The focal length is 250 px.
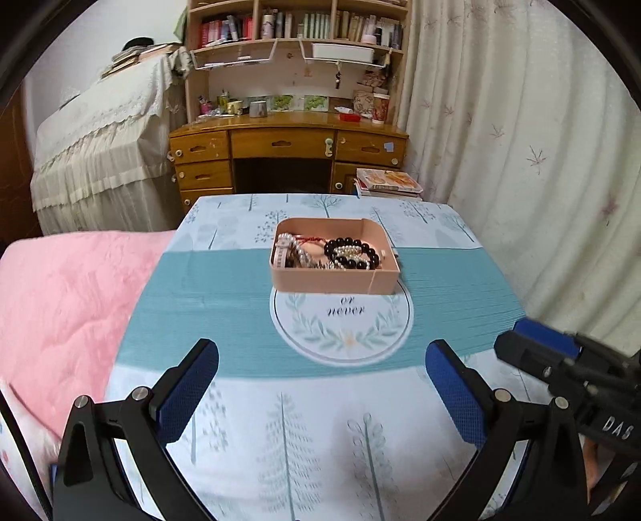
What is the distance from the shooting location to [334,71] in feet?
3.782

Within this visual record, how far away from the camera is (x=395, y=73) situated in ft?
3.339

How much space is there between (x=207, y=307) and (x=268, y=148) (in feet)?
3.164

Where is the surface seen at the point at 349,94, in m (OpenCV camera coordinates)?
(0.199, -1.127, 1.257)

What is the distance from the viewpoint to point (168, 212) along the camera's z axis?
121.6cm

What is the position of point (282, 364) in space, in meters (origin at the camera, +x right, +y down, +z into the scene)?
(-0.042, 0.109, 0.272)

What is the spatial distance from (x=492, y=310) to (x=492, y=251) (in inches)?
10.47

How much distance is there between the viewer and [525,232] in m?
0.416

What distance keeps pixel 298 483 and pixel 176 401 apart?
0.193m

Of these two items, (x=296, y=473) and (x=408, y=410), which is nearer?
(x=296, y=473)

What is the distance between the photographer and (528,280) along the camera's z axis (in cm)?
41.6

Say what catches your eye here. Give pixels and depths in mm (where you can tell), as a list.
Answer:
- pink jewelry box [335, 277]: 331 mm
- tablecloth [208, 277]: 364 mm
- pearl strand [288, 238]
- black bead bracelet [353, 253]
- round leaf emblem [341, 325]: 317 mm

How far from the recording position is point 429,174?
0.943m

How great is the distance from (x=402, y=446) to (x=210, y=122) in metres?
1.457

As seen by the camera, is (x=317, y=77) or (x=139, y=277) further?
(x=317, y=77)

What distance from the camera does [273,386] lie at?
0.822 ft

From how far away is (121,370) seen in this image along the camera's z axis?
23.2cm

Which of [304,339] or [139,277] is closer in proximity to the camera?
[304,339]
